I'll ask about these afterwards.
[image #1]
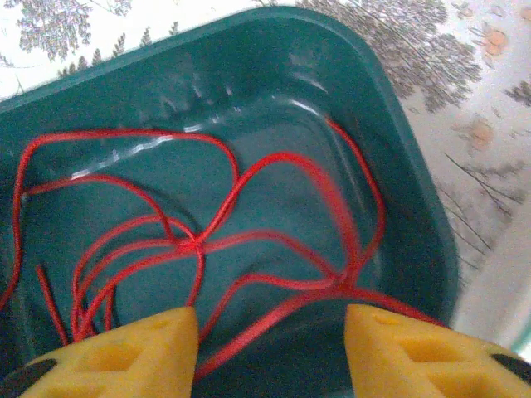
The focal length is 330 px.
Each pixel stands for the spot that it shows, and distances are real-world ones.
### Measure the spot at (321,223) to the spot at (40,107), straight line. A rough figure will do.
~152 mm.

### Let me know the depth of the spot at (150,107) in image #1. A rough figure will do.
~174 mm.

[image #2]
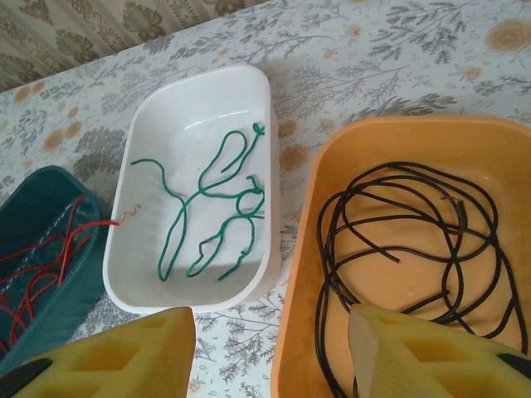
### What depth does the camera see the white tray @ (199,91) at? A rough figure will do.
~364 mm.

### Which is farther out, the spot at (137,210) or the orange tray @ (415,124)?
The spot at (137,210).

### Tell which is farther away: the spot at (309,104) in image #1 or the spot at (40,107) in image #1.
The spot at (309,104) in image #1.

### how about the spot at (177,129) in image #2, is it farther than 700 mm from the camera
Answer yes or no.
No.

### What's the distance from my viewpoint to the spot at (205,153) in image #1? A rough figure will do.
~198 mm.

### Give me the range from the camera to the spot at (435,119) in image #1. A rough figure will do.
~191 mm.

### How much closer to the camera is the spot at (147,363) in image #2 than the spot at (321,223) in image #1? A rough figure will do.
122 mm.

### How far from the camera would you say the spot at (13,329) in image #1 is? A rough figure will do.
~194 mm.

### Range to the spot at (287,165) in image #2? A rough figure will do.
~342 mm.

